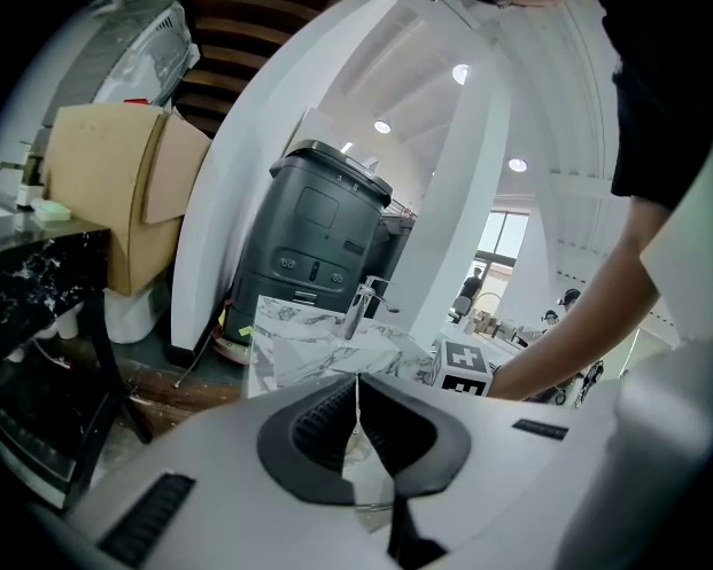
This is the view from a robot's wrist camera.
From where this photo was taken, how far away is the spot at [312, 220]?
65.5 cm
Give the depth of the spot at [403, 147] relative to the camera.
427.9 cm
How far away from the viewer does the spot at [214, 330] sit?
66.7 cm
